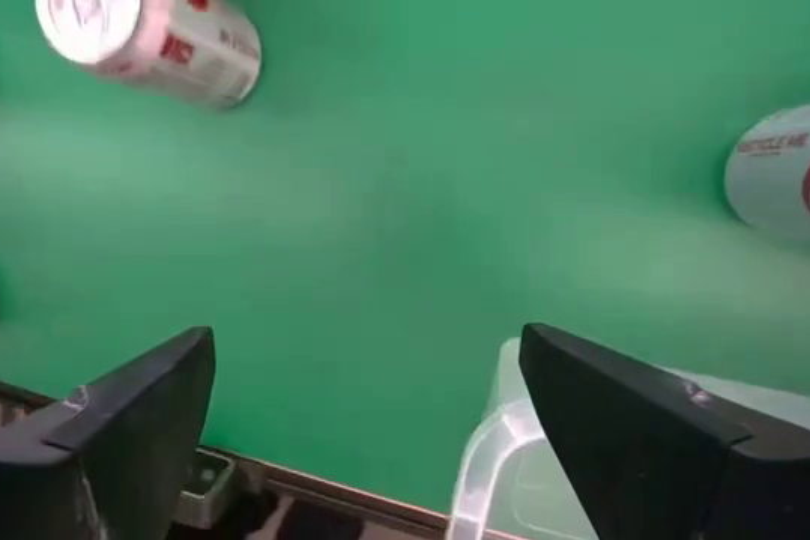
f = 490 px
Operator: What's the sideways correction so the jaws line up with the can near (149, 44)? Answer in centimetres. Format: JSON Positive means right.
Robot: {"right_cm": -9.3}
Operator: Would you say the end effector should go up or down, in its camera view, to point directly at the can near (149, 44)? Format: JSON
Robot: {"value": "up"}
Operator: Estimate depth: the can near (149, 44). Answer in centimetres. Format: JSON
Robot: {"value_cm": 21.5}
